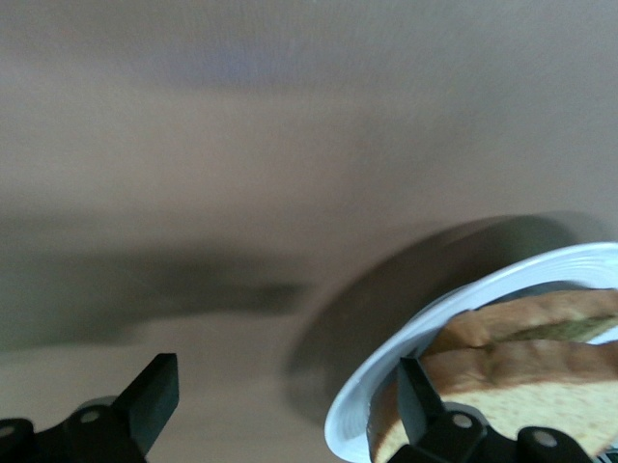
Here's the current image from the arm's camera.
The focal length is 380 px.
Prompt: To grab the plate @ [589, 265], do I steer left or right?
Response: right

Prompt: how much sideways and how much vertical for the gripper to target the slice @ [558, 385]
Response: right: 12 centimeters / down: 0 centimeters

Prompt: How much more forward travel do the fingers need to be level with the plate?
Response: roughly 3 centimeters

